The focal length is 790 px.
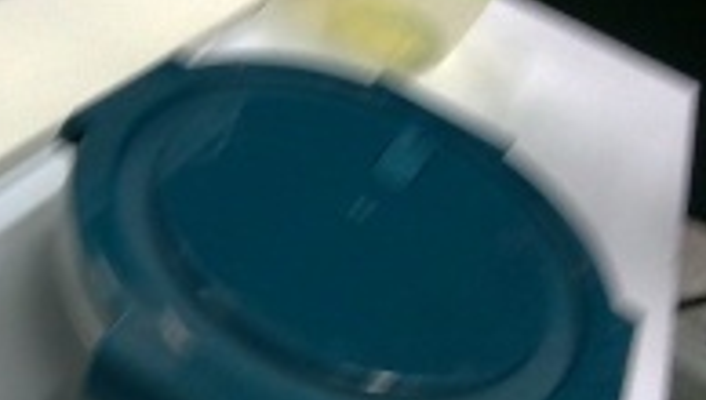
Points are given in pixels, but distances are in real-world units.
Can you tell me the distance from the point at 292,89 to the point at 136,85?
50mm

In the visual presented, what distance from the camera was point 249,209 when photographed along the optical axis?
196mm

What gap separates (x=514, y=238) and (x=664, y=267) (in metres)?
0.171

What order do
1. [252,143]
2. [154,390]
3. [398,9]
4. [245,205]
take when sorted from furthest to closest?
[398,9] → [252,143] → [245,205] → [154,390]

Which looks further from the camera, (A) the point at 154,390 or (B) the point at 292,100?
(B) the point at 292,100

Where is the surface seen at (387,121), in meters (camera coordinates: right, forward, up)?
(0.010, 0.246, 0.024)

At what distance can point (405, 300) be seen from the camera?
0.626 ft

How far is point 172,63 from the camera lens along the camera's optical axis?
9.13 inches

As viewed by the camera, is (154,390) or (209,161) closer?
(154,390)

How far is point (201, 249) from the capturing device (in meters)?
0.179

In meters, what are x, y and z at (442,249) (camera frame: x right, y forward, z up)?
(0.022, 0.210, -0.013)

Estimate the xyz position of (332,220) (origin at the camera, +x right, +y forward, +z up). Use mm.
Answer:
(-6, 204, -5)

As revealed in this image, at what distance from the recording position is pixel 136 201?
18.5 centimetres

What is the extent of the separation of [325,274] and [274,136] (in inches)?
2.07

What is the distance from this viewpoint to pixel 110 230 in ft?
0.571

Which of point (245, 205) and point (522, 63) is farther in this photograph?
point (522, 63)

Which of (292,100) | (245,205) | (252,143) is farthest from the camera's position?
(292,100)

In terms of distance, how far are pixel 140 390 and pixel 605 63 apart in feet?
1.417

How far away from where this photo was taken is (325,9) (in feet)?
1.461

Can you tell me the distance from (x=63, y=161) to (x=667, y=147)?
328mm

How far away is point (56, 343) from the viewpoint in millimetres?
227

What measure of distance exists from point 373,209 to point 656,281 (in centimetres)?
19.2

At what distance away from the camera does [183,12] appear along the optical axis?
1.197ft
